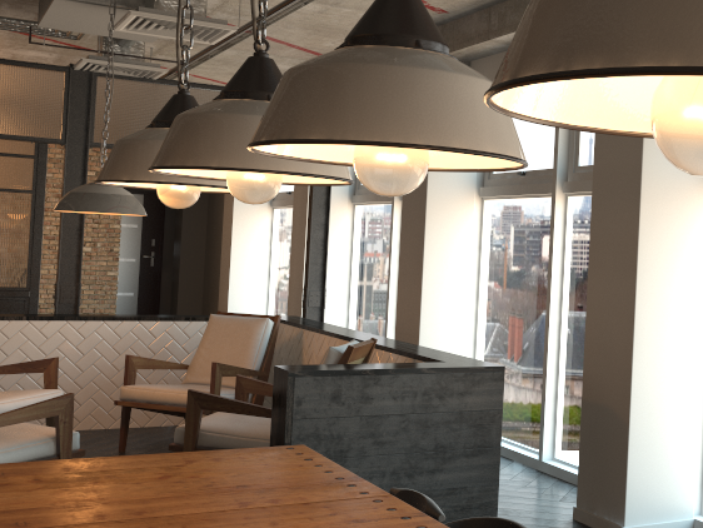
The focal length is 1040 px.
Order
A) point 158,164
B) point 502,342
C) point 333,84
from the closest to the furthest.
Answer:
point 333,84, point 158,164, point 502,342

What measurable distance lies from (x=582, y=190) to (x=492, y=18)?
1.38 metres

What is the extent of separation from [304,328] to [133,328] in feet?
4.24

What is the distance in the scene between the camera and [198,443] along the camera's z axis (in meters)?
5.87

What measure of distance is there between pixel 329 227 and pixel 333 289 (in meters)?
0.61

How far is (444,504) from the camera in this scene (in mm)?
5478

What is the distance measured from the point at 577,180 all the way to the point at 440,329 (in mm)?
1736

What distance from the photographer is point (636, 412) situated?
5160mm

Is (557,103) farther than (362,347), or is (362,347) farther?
(362,347)

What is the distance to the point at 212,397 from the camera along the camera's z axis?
5.82 metres

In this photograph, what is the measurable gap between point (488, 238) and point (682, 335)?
2779mm

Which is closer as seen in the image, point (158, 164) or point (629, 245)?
point (158, 164)

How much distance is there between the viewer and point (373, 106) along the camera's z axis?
1.24m

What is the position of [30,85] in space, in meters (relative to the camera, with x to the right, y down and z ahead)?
(-2.39, -1.38, 8.82)

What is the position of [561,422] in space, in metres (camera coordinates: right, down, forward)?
(1.38, 1.05, 6.79)

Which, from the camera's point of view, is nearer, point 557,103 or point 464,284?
point 557,103

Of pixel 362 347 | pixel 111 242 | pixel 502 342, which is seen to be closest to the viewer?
pixel 362 347

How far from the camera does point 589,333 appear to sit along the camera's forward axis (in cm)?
553

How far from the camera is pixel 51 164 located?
532 inches

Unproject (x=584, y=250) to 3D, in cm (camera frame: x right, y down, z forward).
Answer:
(149, -8, 659)

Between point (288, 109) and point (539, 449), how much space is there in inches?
232

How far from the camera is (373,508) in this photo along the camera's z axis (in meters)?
2.66

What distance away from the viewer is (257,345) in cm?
772
